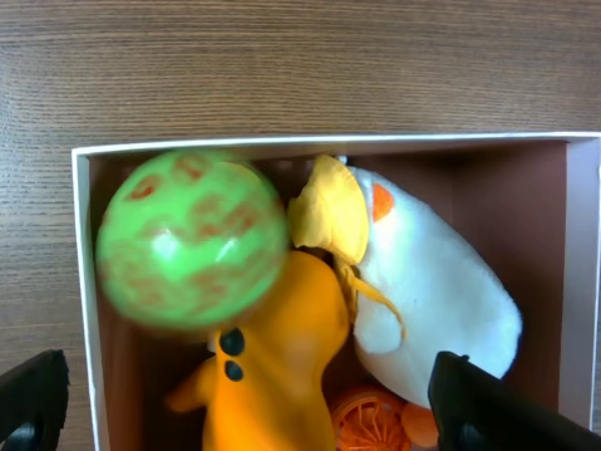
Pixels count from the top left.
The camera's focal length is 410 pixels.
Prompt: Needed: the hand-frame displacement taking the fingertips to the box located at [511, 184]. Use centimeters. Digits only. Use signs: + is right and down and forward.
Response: (+12.3, -0.6, +11.1)

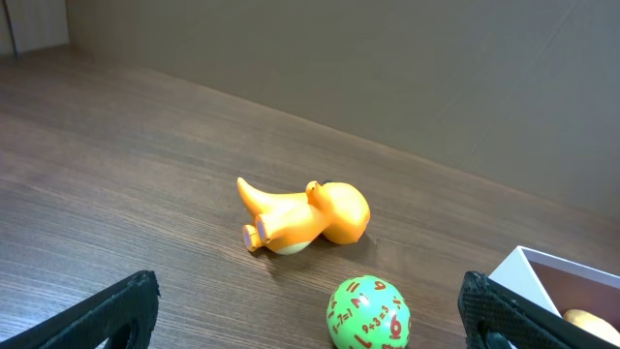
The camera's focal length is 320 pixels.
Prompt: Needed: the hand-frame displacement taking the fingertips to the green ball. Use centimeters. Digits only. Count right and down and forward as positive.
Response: (+4.2, +12.0, +8.4)

